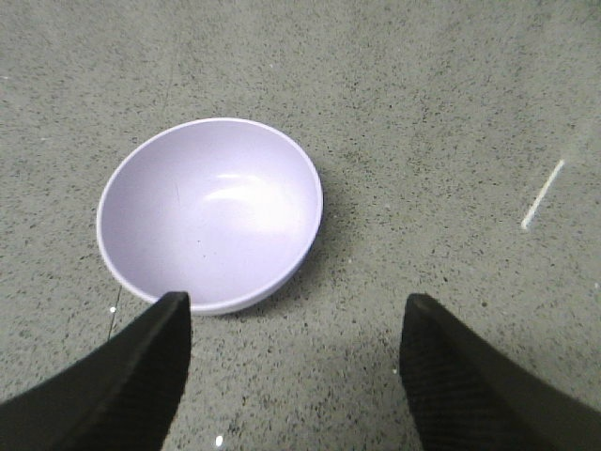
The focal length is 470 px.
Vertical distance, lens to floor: 28 cm.
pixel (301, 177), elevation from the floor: 5 cm.
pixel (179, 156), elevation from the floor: 4 cm.
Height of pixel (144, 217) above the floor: 3 cm.
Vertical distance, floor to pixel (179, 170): 3 cm.
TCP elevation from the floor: 17 cm.
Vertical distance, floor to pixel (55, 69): 0 cm.
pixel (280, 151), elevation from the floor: 5 cm.
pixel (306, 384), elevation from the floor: 0 cm.
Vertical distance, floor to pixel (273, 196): 2 cm.
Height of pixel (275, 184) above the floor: 3 cm.
